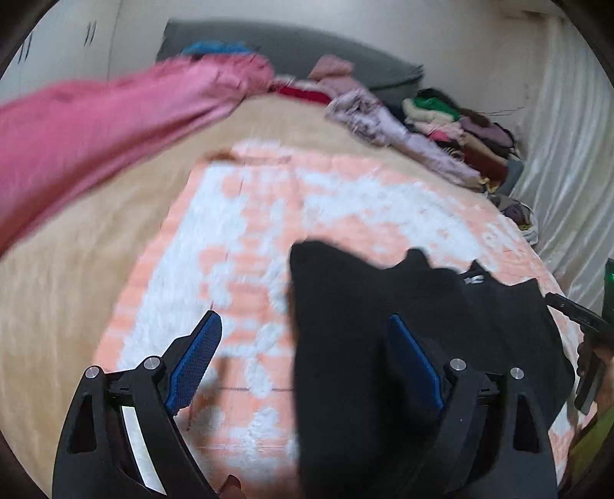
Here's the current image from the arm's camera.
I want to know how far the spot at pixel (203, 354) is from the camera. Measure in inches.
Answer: 3.5
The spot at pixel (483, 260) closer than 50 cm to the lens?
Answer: Yep.
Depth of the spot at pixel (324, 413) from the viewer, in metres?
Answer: 0.106
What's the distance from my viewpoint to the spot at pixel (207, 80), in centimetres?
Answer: 47.9
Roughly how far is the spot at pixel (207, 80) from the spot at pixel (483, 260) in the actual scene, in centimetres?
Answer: 77.3
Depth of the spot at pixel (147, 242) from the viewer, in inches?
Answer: 7.4
